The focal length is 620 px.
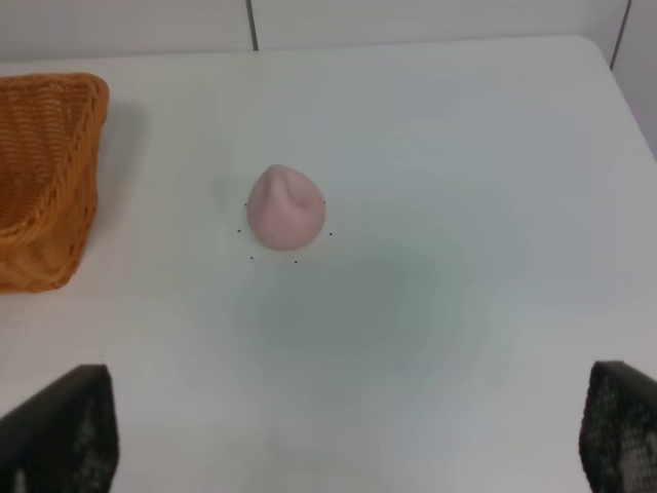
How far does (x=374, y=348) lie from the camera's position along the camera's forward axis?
43.0 centimetres

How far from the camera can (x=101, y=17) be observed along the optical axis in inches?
27.44

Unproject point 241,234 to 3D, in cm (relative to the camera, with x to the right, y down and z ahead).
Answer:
(-7.0, -1.3, 51.4)

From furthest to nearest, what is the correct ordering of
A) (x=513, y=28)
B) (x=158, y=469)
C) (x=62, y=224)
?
1. (x=513, y=28)
2. (x=62, y=224)
3. (x=158, y=469)

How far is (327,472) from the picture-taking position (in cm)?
37.5

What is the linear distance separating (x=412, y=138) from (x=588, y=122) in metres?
0.16

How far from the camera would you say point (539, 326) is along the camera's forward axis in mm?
433

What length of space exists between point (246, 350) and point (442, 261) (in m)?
0.16

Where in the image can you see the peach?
(285,209)

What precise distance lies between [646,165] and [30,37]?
66.2cm

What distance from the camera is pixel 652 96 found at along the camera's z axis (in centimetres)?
72.7

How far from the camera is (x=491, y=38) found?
0.69 metres

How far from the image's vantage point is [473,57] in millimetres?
662

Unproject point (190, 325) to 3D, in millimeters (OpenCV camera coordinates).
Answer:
(-100, 55, 457)

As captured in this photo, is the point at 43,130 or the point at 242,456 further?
the point at 43,130

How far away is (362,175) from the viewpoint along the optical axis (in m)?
0.55

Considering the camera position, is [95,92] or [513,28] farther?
[513,28]

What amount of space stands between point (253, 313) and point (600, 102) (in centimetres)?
39.0
